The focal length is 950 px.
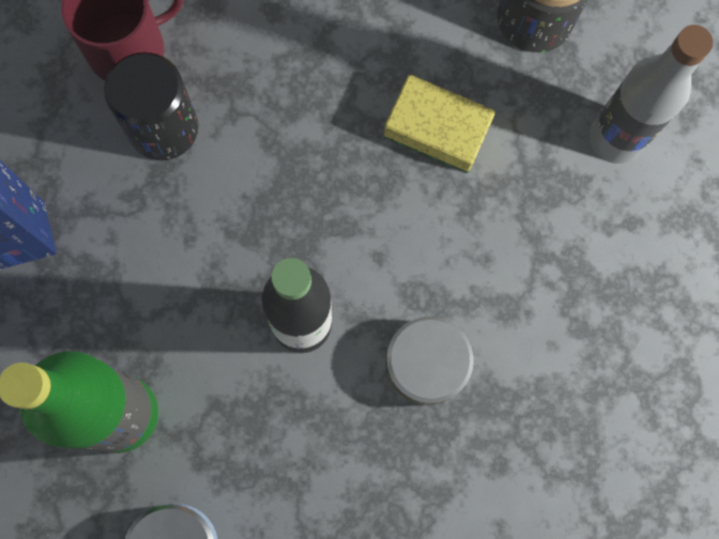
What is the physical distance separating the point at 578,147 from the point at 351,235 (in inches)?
10.33

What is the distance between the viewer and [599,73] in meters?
1.033

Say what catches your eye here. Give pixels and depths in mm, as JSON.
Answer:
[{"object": "bottle", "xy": [648, 97], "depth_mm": 863}, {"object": "can", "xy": [151, 105], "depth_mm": 896}, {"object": "sponge", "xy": [438, 123], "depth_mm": 978}]

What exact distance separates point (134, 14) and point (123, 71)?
153 millimetres

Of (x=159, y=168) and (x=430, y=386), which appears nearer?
(x=430, y=386)

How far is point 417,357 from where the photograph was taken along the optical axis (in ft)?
3.038

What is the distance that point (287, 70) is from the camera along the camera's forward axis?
102.5cm

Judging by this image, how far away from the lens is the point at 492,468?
3.081ft

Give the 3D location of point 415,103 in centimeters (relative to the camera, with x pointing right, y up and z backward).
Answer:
(5.8, 17.2, -98.3)

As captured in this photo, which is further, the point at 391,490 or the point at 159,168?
the point at 159,168

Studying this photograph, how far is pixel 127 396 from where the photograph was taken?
2.649 feet

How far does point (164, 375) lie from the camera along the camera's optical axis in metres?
0.952

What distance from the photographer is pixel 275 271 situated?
0.741 metres

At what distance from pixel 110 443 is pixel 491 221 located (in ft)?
1.440

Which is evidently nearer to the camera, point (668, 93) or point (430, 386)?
point (668, 93)

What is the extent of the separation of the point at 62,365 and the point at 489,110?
0.500m

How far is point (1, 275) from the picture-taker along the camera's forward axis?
970mm

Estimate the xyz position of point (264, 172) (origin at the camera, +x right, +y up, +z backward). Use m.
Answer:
(-0.099, 0.101, -1.000)
